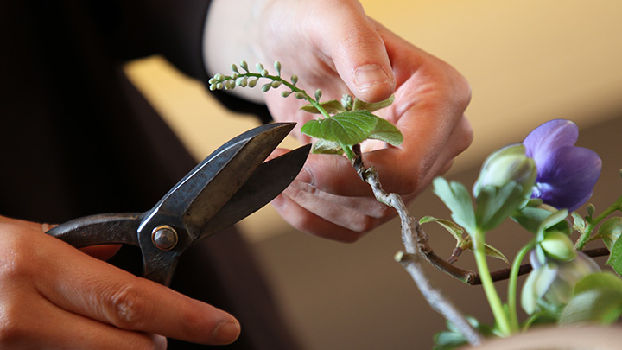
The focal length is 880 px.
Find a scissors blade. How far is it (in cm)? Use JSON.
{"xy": [215, 180], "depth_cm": 35.5}
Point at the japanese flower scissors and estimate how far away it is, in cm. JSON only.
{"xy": [198, 200], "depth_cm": 36.4}
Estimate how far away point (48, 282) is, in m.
0.371
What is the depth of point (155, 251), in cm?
37.7
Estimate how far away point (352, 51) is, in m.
0.381
